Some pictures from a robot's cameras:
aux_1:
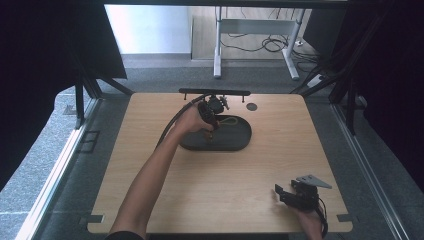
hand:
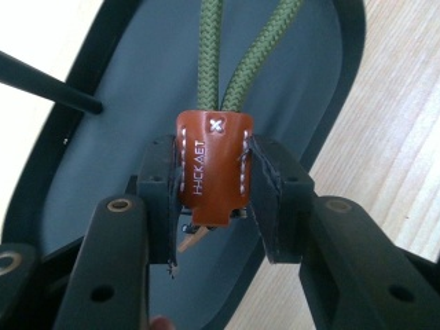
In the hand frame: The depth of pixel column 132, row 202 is 76 mm.
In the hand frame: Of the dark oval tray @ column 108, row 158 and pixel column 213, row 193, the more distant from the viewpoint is the dark oval tray @ column 108, row 158.
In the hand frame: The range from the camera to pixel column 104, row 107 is 205 mm.
